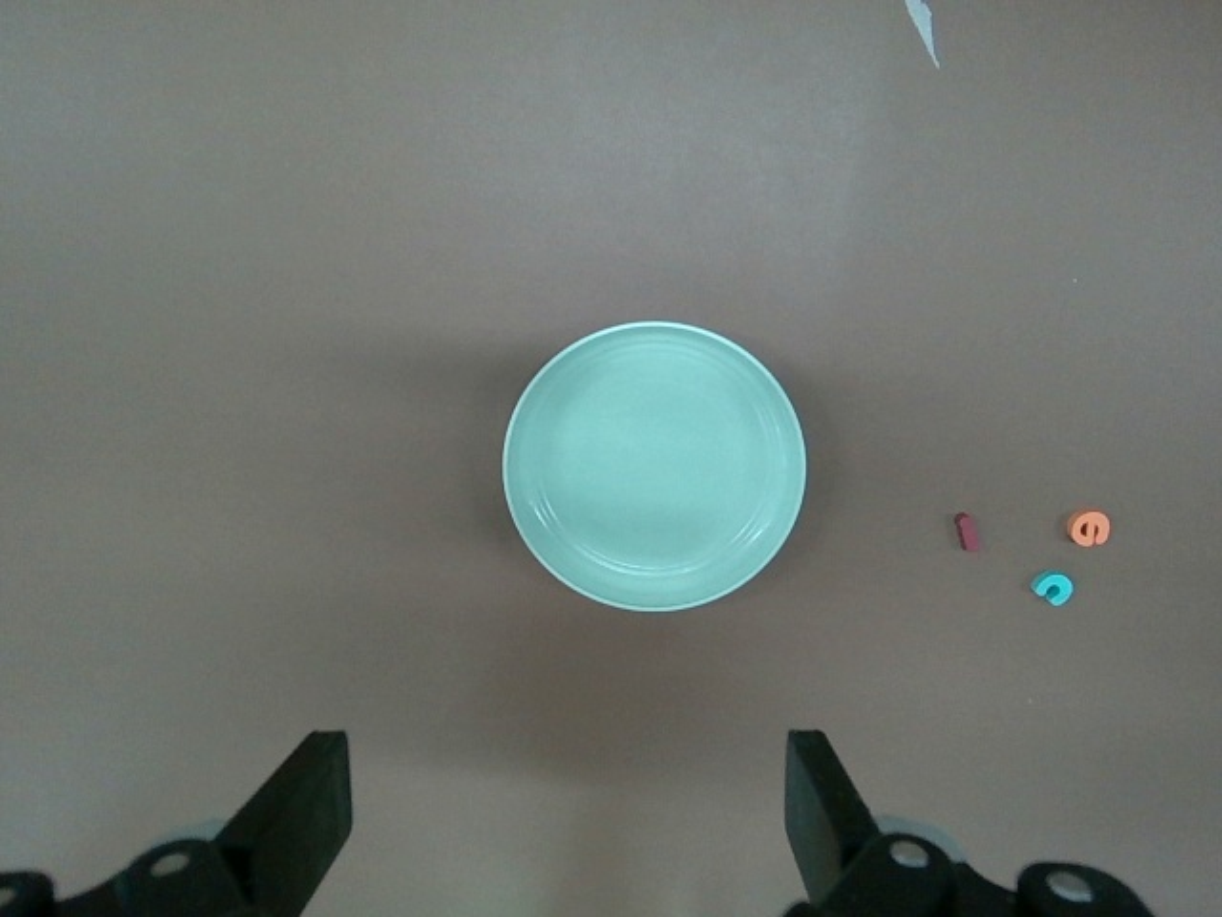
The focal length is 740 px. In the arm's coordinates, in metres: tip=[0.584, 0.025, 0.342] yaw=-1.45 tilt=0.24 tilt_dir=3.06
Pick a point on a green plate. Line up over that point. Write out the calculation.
Green plate: pixel (655, 467)
Where the gripper would land: (625, 397)
Offset right in the image ≈ 0.020 m
Offset up in the image ≈ -0.048 m
Image right, in the arm's axes = (cos(yaw), sin(yaw)) = (cos(-1.45), sin(-1.45)) = (0.121, -0.993)
Image up, in the arm's axes = (-sin(yaw), cos(yaw)) = (0.993, 0.121)
Move = offset right × image right + offset up × image up = 0.020 × (0.121, -0.993) + (-0.048) × (0.993, 0.121) = (-0.045, -0.026) m
New position = tip + move = (0.584, 0.025) + (-0.045, -0.026) = (0.539, -0.001) m
Distance to move = √((-0.045)² + (-0.026)²) = 0.052 m
Lined up already (within 0.02 m)? 0.052 ≥ 0.02, so no
